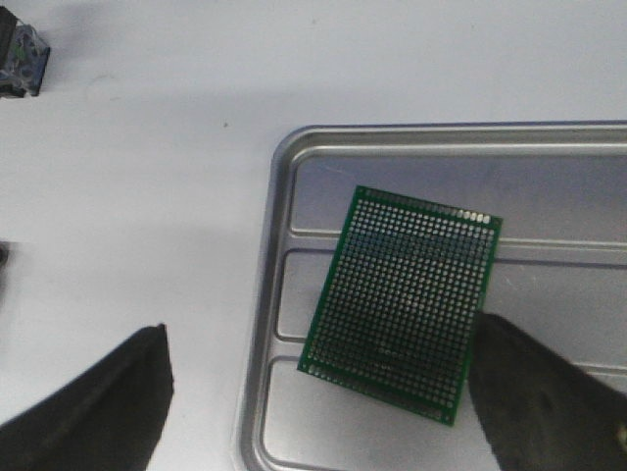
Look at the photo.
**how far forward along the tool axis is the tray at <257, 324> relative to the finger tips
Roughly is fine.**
Still 0.08 metres.

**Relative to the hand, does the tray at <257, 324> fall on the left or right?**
From what I can see, left.

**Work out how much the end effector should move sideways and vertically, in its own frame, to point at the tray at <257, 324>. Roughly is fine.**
The gripper should go 0.03 metres left and 0.04 metres down.

